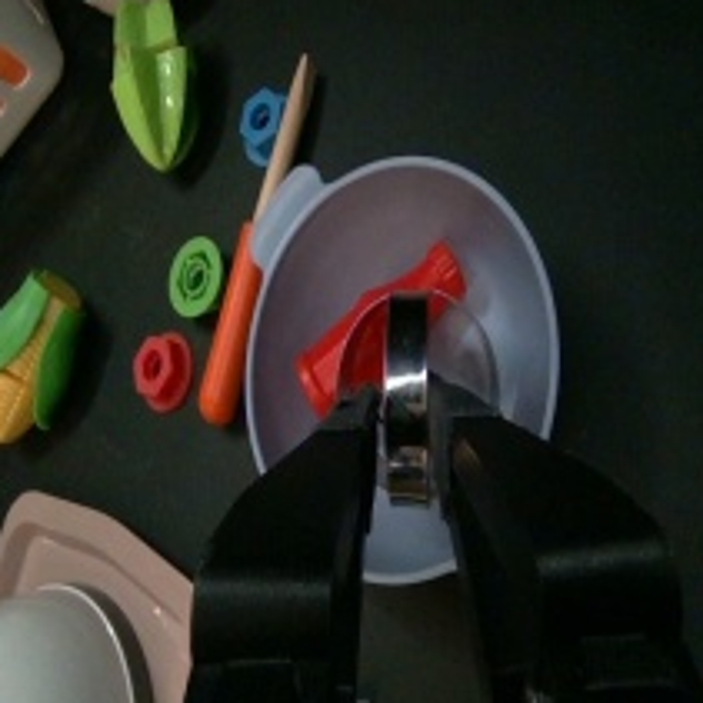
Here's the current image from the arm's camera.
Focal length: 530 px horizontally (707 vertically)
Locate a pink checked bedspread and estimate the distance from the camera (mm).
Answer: I don't see any pink checked bedspread in this image.
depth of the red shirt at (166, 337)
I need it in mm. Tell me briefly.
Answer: The camera can't see the red shirt from here.
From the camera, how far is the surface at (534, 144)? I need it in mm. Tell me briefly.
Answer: It's 238 mm away.
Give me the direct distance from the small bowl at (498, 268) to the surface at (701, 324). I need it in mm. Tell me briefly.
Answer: Looks like 82 mm.
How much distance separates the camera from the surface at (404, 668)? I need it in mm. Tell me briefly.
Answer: 219 mm, roughly.
